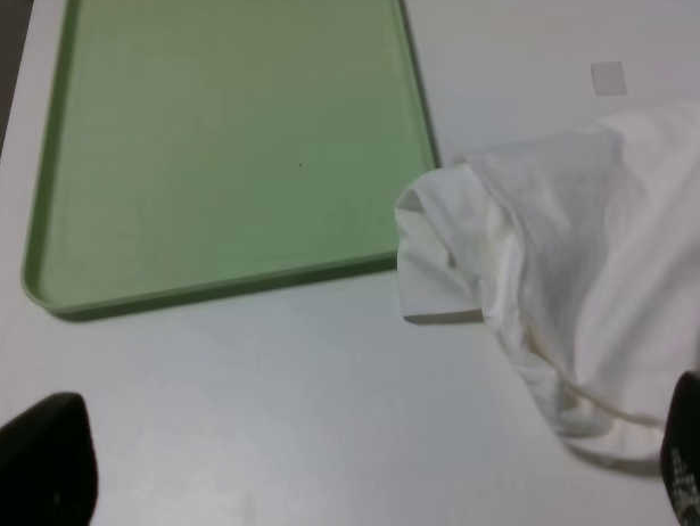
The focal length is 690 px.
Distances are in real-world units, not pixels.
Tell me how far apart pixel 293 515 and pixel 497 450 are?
9.0cm

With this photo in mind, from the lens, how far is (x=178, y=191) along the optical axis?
1.283 ft

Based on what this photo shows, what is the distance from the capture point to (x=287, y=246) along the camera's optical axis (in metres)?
0.363

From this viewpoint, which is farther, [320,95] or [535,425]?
[320,95]

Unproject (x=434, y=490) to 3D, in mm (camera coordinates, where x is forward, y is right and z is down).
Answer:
(286, 35, 94)

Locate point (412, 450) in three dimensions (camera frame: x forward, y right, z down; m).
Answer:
(0.297, 0.027, 0.081)

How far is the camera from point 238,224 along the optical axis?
1.230ft

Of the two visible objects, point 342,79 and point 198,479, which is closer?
point 198,479

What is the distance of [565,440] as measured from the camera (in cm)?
29.0

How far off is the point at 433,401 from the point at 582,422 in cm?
6.4

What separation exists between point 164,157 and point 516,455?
0.255 m

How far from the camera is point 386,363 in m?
0.325

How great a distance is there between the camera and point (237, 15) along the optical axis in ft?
1.507

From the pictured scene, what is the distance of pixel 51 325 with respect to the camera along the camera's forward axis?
0.357 m

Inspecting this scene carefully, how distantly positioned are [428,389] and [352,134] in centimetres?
16.0

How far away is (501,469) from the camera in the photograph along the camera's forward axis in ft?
0.942

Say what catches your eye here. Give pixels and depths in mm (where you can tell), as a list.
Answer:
- shirt (595, 240)
- tray (232, 138): 407 mm
